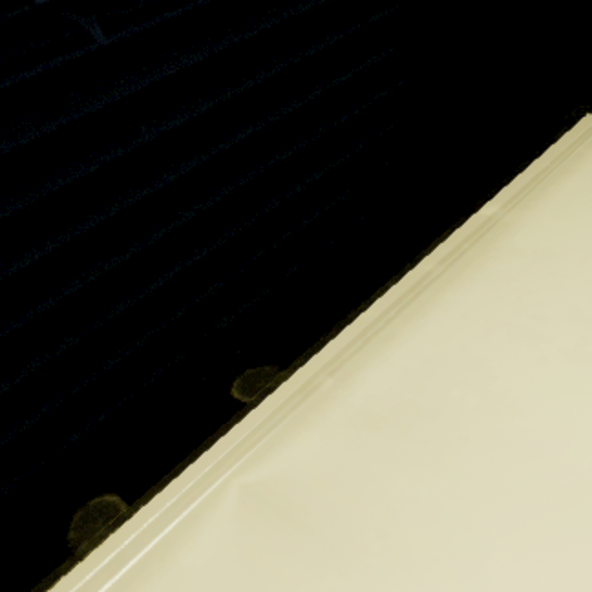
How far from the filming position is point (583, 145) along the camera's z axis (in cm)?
142

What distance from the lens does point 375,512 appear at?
714 mm

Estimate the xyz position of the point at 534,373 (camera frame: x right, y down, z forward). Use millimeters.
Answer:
(333, 111, 827)

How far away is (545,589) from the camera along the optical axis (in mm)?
569

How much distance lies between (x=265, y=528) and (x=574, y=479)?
0.38 m

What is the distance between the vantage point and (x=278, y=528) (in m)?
0.74

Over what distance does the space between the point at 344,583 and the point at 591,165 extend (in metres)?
1.09

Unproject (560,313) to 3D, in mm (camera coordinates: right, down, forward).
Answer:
(409, 29, 921)

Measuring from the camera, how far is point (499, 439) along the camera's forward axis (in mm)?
747

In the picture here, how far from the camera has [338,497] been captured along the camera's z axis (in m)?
0.75

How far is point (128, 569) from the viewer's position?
0.77 meters

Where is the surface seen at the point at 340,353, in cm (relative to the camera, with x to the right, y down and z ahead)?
(8, 10, 100)

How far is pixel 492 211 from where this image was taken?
4.12 feet

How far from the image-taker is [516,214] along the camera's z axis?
1244mm
